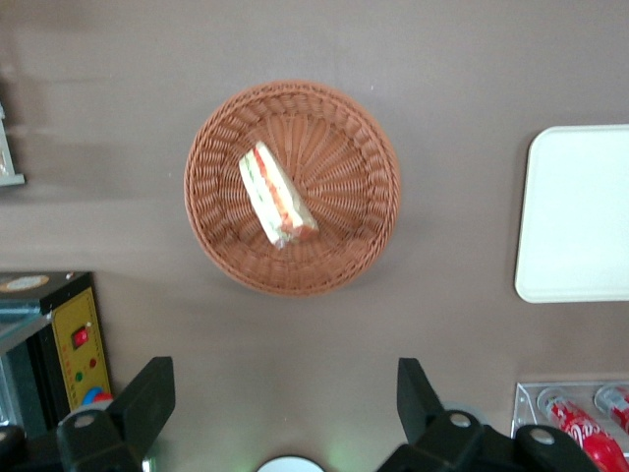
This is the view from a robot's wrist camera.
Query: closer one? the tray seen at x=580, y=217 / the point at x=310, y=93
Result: I'd say the point at x=310, y=93.
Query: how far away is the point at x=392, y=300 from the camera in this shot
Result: It's roughly 613 mm from the lens.
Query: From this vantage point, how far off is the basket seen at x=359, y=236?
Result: 561 mm, roughly.
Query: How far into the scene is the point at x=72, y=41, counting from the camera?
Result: Close to 524 mm.
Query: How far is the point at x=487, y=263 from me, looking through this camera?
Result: Approximately 596 mm.
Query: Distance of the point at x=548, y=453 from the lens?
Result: 89 mm.
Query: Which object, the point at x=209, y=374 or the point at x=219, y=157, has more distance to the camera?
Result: The point at x=209, y=374 sits farther back.
